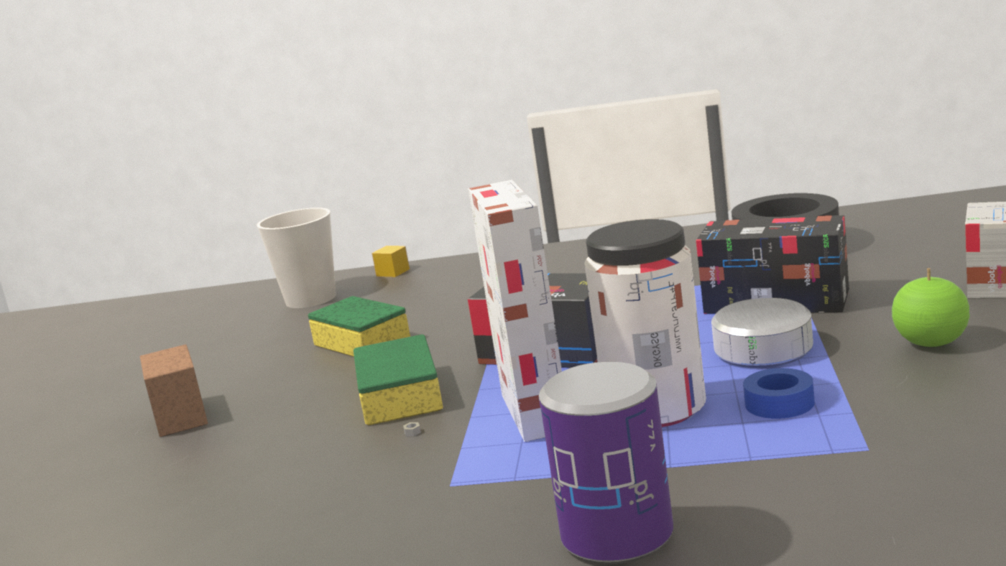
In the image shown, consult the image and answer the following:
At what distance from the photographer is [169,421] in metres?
1.022

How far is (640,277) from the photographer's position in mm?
845

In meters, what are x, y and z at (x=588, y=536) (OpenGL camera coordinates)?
(0.054, -0.159, -0.711)

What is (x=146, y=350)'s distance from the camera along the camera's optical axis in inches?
49.88

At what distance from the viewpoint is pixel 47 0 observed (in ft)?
12.207

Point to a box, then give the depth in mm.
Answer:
[173,390], 1016 mm

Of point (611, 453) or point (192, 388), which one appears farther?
point (192, 388)

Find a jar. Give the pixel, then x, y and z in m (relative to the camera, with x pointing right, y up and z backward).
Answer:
(648, 309), at (0.109, -0.020, -0.853)

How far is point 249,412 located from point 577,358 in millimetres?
305

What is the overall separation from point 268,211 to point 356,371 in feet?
9.689

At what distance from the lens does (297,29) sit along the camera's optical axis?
3651 mm

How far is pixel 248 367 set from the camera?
1.163 metres

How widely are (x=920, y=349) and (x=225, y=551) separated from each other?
58.2cm

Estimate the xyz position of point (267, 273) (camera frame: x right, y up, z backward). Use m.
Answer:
(-0.813, 0.034, -3.937)

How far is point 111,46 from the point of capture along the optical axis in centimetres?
374.4

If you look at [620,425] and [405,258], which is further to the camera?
[405,258]

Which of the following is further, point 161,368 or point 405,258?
point 405,258

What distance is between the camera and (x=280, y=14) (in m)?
3.642

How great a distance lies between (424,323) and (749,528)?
1.797 ft
